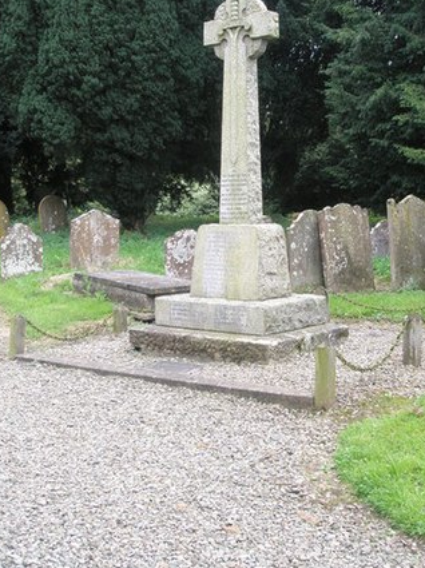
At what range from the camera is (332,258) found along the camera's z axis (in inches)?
457

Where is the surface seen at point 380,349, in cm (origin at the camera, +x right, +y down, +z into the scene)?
(176, 69, 799)

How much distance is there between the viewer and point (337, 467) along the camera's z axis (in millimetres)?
4611

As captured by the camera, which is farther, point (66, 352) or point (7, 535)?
point (66, 352)

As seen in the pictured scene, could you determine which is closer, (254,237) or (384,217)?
(254,237)

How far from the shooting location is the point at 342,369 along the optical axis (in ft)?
23.4

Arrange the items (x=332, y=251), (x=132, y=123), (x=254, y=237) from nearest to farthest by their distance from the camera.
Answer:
(x=254, y=237)
(x=332, y=251)
(x=132, y=123)

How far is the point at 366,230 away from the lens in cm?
1175

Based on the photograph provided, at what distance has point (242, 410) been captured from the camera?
5872 millimetres

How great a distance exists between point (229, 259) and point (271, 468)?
3.67 meters

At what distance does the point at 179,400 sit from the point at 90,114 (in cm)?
1356

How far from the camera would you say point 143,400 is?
6.28 m

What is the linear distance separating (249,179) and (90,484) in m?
4.49

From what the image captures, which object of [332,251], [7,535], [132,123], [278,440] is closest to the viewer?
[7,535]

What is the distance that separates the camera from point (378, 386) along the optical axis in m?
6.42

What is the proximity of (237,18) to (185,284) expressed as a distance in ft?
12.0

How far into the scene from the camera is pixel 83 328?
977 centimetres

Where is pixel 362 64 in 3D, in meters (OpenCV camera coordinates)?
(3.46, -5.05, 17.36)

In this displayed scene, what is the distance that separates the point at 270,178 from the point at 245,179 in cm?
1449

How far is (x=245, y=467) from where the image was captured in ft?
15.5

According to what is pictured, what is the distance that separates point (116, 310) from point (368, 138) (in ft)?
33.8

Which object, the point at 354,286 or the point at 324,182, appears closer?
the point at 354,286

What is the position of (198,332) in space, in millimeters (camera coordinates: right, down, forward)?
(-144, 499, 7954)
